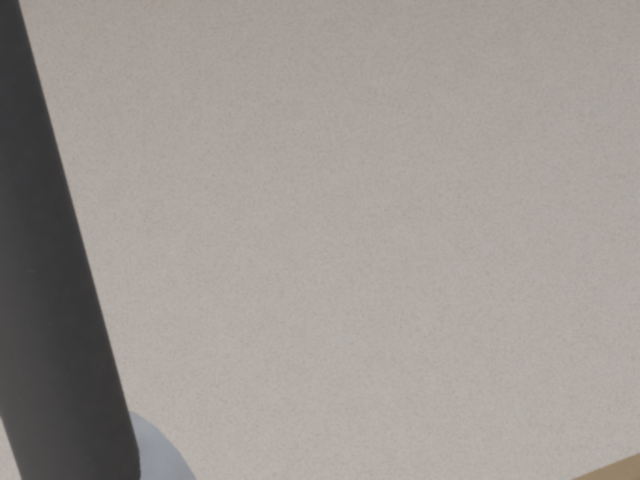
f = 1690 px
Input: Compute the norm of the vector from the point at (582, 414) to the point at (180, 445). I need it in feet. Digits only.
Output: 1.7
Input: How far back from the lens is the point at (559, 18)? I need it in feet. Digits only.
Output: 9.4
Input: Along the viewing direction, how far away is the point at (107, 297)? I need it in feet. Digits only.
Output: 7.9
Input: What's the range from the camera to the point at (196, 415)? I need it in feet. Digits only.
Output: 7.3
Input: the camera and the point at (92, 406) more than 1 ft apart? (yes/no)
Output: yes
